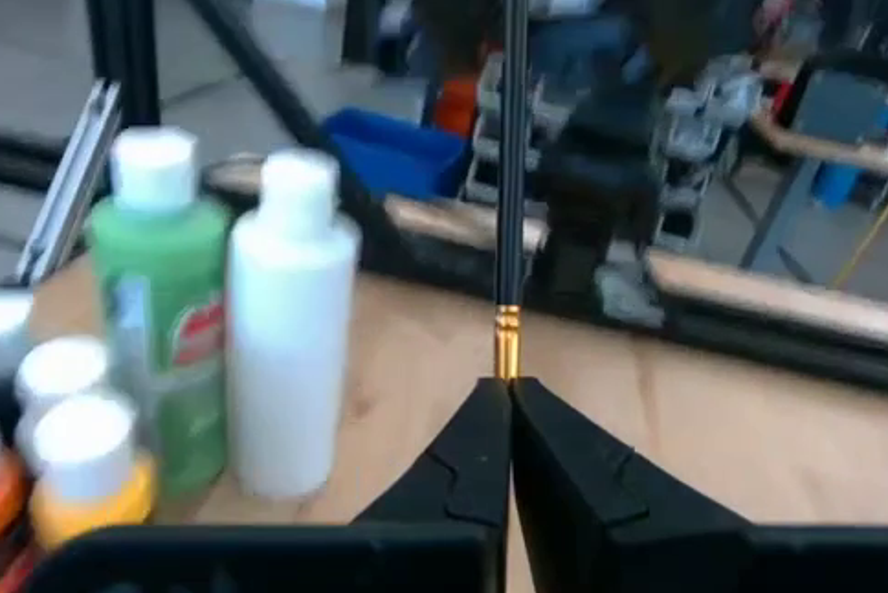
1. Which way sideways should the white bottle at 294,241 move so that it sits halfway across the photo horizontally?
right
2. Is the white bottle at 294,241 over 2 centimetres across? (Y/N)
Y
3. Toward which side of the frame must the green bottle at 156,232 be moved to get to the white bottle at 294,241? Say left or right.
right
